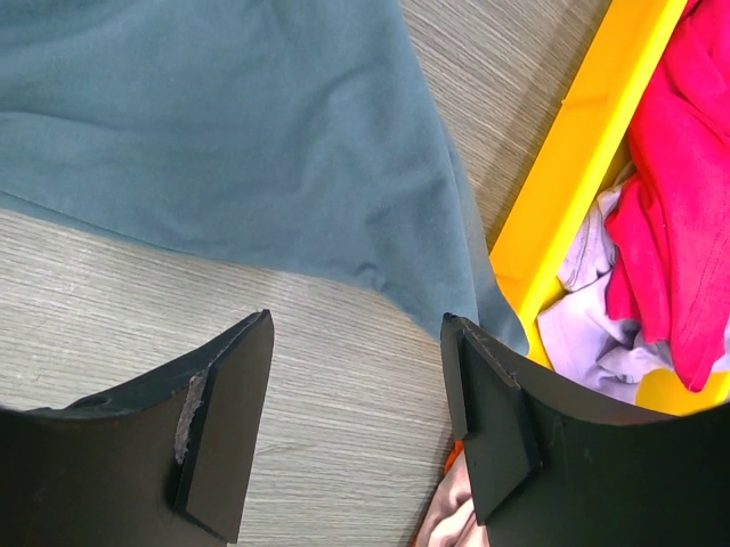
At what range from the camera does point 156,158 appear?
0.203 metres

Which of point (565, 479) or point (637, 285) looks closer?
point (565, 479)

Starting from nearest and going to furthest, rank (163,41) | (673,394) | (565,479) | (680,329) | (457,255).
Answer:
(565,479)
(163,41)
(457,255)
(680,329)
(673,394)

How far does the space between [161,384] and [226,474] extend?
3.1cm

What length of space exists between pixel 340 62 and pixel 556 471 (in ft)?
0.726

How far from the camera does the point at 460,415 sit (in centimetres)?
12.8

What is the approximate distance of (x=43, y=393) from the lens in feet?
0.656

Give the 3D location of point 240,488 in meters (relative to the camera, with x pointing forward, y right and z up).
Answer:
(0.113, -0.032, -0.055)

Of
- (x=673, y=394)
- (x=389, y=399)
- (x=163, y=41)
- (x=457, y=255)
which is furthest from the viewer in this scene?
(x=673, y=394)

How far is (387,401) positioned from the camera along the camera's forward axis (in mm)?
284

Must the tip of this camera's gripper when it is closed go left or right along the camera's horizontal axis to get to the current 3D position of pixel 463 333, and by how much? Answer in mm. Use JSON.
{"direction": "right", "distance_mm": 30}

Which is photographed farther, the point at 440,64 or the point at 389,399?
the point at 389,399

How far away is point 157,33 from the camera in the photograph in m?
0.194

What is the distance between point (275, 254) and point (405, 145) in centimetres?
9.7

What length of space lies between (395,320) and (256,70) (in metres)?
0.158

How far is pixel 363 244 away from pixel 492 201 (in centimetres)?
9.6

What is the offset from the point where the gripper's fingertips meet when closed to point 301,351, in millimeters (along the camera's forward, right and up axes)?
(102, -34, -26)

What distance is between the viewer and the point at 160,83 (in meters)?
0.198

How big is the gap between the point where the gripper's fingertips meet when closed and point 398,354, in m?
0.138

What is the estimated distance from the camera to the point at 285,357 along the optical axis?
0.814 feet

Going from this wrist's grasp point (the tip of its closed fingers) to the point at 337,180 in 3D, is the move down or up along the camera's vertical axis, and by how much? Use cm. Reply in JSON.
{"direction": "up", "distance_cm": 6.8}

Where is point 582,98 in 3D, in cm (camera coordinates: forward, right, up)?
(27.9, 13.6, 11.0)

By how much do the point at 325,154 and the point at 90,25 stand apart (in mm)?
114

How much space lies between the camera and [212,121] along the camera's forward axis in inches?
8.28

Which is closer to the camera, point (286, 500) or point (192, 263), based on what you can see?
point (192, 263)

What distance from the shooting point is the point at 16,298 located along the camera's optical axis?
0.189 meters

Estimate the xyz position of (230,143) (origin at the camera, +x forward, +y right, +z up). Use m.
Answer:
(0.216, -0.066, 0.063)
